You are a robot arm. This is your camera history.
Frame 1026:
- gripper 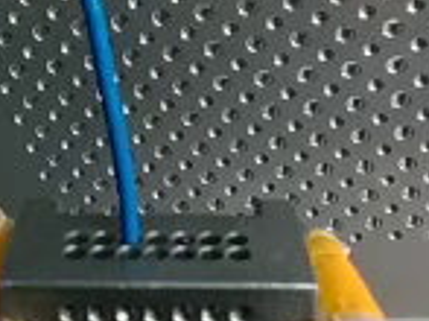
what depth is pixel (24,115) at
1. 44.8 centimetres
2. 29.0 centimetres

1

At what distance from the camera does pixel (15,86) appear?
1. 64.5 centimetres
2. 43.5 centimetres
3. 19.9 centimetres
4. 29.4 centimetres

2

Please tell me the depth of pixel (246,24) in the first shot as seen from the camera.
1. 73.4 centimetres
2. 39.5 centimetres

2

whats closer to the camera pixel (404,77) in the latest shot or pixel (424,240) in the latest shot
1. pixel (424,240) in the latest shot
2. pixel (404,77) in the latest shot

2

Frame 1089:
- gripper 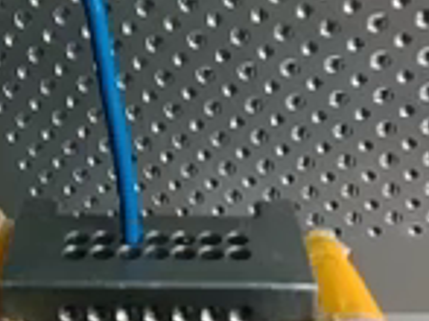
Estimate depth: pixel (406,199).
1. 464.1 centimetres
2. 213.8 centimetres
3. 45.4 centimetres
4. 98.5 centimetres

3

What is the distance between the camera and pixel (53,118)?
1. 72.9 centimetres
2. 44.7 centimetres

2

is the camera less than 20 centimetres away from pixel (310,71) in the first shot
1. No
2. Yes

1

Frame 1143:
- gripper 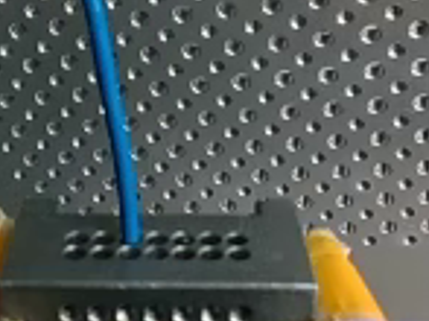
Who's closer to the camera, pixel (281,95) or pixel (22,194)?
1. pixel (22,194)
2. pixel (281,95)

2

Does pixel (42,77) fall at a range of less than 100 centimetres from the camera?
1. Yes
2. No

1

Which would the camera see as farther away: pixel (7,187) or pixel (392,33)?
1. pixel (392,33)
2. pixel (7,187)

2

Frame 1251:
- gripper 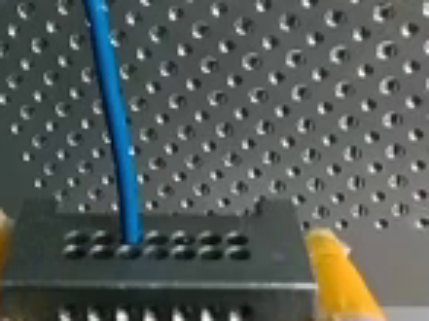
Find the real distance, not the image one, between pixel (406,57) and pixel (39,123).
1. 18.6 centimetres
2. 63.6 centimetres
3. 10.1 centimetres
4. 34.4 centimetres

1

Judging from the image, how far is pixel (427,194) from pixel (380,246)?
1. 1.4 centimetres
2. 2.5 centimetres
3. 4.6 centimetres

3

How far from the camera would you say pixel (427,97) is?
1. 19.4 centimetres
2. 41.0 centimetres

2

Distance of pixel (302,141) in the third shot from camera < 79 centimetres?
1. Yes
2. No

1

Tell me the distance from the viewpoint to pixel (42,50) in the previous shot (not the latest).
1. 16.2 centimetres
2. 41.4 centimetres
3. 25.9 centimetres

2

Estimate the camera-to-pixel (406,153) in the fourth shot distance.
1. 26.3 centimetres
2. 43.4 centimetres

2

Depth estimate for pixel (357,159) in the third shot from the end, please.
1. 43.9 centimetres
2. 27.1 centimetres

1

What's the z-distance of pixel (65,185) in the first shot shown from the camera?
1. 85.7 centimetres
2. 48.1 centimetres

2

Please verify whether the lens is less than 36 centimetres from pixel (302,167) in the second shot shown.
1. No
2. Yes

1

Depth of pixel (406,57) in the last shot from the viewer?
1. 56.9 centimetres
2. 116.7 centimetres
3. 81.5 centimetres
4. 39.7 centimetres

4

